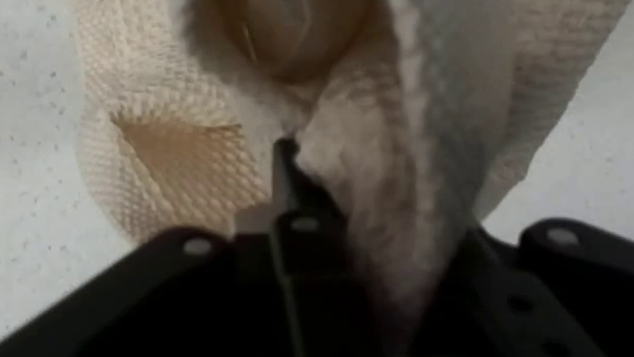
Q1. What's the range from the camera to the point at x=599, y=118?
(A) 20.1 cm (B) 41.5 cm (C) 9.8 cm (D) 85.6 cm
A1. (B)

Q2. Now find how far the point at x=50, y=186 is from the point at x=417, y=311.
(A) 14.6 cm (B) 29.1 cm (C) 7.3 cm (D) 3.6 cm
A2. (B)

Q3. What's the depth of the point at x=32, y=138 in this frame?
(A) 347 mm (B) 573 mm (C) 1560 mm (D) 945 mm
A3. (A)

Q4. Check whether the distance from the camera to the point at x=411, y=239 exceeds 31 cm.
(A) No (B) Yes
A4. (A)

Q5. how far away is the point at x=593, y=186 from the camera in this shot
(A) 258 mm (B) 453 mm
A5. (B)

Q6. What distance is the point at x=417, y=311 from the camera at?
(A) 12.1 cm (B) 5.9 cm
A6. (A)

